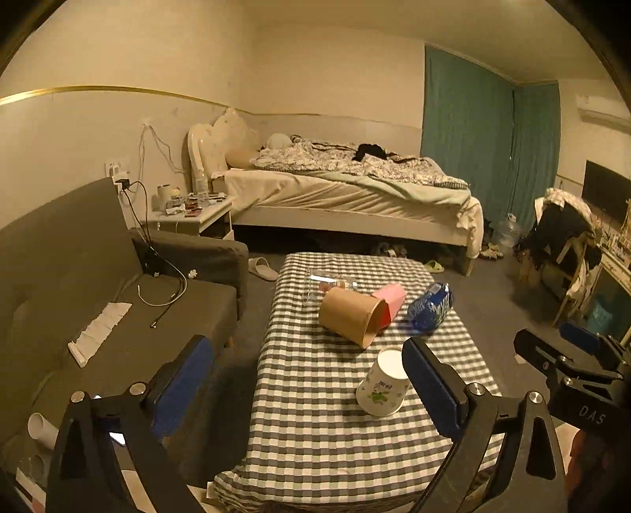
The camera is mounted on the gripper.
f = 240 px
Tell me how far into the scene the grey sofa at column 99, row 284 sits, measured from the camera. ~64.6 centimeters
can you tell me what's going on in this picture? it's a lived-in bedroom with a messy bed, a sofa, and a checkered-cloth table holding a few cups and bottles, with black and blue gripper arms in the foreground.
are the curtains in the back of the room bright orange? no, the curtains are a teal green colour.
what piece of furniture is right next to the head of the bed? a small white nightstand with some things on top is next to the head of the bed.
